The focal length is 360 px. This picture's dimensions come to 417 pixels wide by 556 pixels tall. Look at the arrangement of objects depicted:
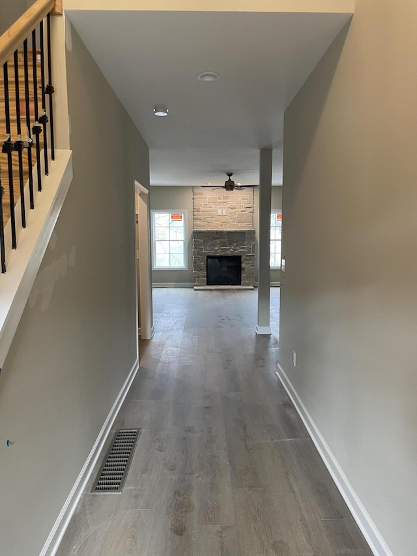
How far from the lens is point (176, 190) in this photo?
9336 millimetres

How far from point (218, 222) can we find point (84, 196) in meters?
7.40

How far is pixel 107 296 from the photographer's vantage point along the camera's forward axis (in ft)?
8.57

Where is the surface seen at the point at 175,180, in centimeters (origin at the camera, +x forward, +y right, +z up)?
(808, -73, 216)

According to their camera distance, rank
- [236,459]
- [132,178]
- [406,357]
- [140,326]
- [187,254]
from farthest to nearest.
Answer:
[187,254]
[140,326]
[132,178]
[236,459]
[406,357]

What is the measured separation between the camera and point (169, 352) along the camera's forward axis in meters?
4.42

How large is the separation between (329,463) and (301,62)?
250cm

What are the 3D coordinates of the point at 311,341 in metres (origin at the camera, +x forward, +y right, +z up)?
(2.58, 0.73, -0.45)

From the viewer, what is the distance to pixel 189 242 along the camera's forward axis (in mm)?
9516

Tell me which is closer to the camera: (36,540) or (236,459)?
(36,540)

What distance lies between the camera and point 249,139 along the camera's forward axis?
4309 millimetres

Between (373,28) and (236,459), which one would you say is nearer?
(373,28)

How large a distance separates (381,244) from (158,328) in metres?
4.36

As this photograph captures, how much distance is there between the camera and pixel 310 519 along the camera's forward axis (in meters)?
1.79

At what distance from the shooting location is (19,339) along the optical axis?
4.39 ft

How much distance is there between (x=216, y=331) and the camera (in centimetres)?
534

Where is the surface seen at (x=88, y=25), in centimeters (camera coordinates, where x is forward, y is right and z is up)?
(192, -64, 134)

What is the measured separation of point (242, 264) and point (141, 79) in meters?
7.00

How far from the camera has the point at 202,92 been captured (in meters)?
2.80

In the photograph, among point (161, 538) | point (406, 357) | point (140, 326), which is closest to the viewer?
point (406, 357)

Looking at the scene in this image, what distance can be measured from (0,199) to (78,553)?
1.54 meters

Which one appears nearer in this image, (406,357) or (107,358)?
(406,357)

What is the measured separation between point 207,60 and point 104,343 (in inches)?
77.8
